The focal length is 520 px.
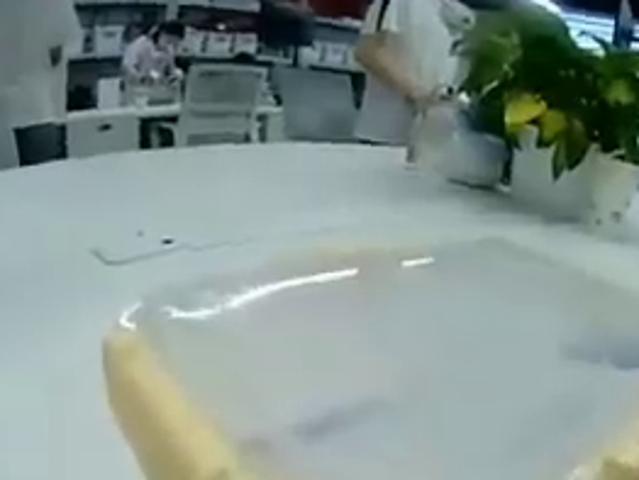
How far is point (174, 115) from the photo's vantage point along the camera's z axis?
282.3 cm

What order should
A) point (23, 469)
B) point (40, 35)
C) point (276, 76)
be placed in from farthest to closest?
point (276, 76) → point (40, 35) → point (23, 469)

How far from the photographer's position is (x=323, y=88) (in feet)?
9.566

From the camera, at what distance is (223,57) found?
17.454 feet

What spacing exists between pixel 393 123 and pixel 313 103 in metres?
1.402

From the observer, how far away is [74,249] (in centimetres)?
38.3

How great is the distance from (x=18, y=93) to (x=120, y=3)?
3.384 meters

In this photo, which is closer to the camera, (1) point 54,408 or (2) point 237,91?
(1) point 54,408

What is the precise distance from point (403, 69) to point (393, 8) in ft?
0.634

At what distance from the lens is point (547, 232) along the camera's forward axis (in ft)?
1.945

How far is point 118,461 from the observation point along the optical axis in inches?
6.45

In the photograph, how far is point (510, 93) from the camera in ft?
2.125

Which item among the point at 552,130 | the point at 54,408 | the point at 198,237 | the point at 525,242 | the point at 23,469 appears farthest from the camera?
the point at 552,130

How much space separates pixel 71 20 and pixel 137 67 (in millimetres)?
1903

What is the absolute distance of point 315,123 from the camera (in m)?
2.846

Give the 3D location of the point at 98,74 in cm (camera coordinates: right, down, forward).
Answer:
(-223.3, -179.9, 475.5)

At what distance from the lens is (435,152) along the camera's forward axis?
35.58 inches

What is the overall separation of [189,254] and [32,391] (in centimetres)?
19.1

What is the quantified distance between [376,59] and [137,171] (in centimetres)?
91.2

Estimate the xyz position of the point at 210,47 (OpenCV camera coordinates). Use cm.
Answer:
(-119.1, -213.8, 526.9)

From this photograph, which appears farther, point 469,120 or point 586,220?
point 469,120

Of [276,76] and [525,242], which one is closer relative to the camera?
[525,242]

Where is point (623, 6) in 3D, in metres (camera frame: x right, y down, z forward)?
(1.210, -1.103, 1.778)
